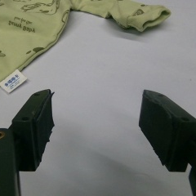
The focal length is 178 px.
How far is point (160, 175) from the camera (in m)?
0.12
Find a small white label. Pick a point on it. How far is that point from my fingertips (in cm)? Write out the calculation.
Where the fingertips would meet: at (96, 108), depth ≈ 11.2 cm
Small white label: at (12, 82), depth ≈ 18.9 cm
Forward = object depth − fingertip depth = 18.9 − 11.2 = 7.7 cm
Right of the fingertips ≈ -8.3 cm
Down from the fingertips ≈ -2.3 cm
Distance = √(forward² + right² + down²) = √(7.7² + (-8.3)² + (-2.3)²) = 11.6 cm
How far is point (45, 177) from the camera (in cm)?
12.3
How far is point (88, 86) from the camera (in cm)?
17.9
